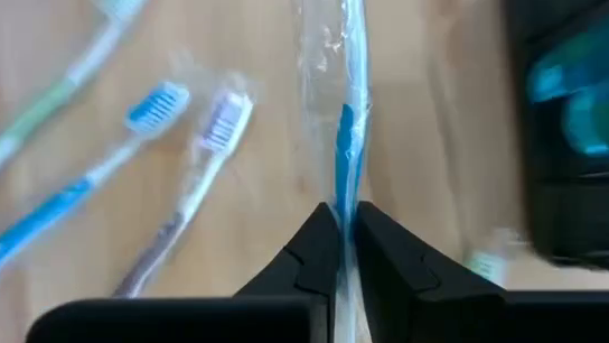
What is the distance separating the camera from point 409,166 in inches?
7.54

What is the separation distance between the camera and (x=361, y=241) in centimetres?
9.2

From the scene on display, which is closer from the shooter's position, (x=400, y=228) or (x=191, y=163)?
(x=400, y=228)

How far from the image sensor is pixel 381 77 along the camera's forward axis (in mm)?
192

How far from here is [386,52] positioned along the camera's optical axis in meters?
0.192

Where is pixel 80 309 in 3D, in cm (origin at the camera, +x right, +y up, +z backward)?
(-2.1, -1.3, -3.5)

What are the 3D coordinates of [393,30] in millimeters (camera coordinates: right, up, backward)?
(48, 76, -193)

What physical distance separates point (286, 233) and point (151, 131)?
86mm

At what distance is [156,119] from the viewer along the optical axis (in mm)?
188

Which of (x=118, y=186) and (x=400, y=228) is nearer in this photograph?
(x=400, y=228)

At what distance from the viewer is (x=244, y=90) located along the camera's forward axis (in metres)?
0.190

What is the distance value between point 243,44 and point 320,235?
14.1 centimetres

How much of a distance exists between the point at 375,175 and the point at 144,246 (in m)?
0.123

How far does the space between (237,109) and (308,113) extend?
3.7cm

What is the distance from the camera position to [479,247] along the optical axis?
192 mm

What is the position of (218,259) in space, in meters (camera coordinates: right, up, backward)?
(-0.043, -0.045, -0.188)

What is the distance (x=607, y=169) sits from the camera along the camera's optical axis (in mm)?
179

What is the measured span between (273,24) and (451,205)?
0.136 meters

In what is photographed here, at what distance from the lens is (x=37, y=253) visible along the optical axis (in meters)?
0.187

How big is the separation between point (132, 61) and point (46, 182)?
7.5 centimetres
